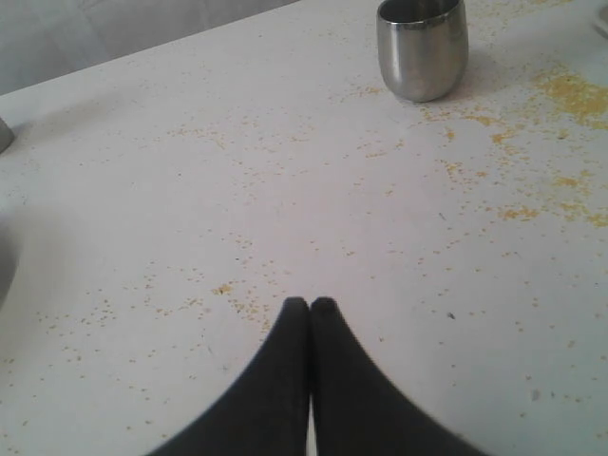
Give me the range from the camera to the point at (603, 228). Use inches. Somewhere near 10.7 in.
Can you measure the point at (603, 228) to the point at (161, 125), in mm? Around 409 mm.
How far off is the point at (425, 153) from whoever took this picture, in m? It's 0.359 m away.
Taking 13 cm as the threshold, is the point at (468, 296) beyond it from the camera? yes
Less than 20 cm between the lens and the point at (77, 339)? no
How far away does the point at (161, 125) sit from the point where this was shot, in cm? Around 50.1 cm.
